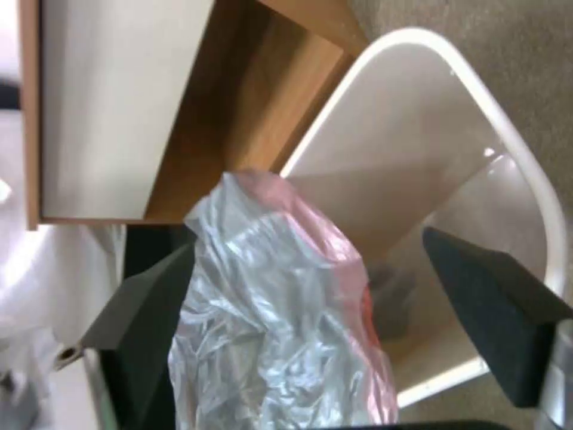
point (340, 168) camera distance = 265 millimeters
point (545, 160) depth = 330 millimeters
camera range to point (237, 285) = 243 millimeters
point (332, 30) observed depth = 430 millimeters
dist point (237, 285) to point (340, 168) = 119 millimeters
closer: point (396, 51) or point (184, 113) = point (396, 51)
